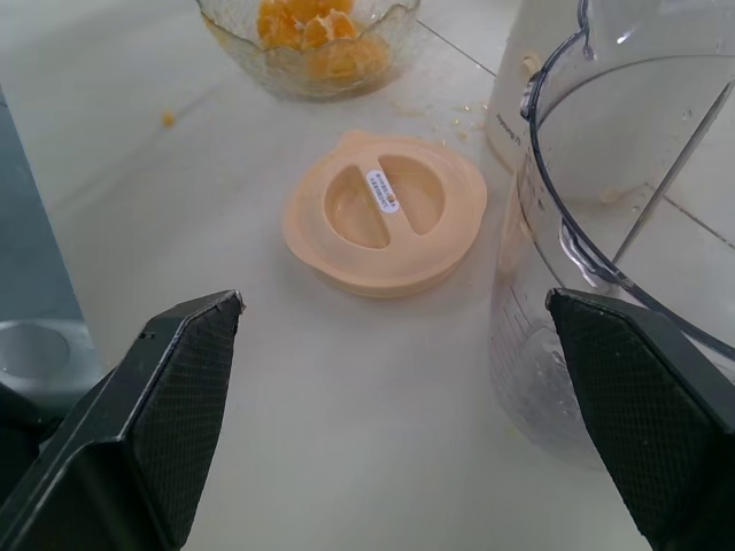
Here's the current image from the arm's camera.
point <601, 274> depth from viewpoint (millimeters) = 102
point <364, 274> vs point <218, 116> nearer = point <364, 274>
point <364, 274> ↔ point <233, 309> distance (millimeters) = 184
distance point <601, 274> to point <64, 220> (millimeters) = 387
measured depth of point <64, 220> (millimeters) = 354
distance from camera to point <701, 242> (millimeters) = 294
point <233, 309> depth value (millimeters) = 93
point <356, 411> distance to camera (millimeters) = 252
